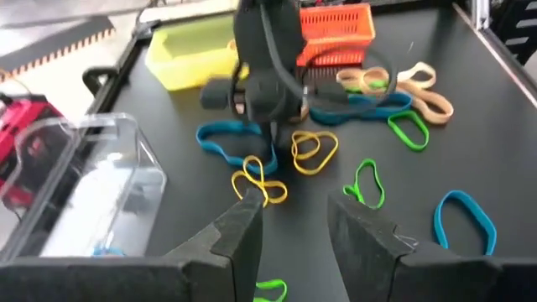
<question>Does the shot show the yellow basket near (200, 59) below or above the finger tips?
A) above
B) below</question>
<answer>A) above</answer>
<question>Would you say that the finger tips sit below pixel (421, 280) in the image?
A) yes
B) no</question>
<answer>B) no</answer>
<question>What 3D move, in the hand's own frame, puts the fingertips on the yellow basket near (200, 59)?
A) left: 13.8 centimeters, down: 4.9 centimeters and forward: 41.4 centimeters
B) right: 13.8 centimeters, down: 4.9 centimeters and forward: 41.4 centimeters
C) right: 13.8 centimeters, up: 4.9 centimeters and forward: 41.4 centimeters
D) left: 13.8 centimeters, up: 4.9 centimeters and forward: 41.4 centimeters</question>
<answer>D) left: 13.8 centimeters, up: 4.9 centimeters and forward: 41.4 centimeters</answer>
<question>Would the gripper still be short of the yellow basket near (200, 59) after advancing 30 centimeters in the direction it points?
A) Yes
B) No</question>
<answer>A) Yes</answer>
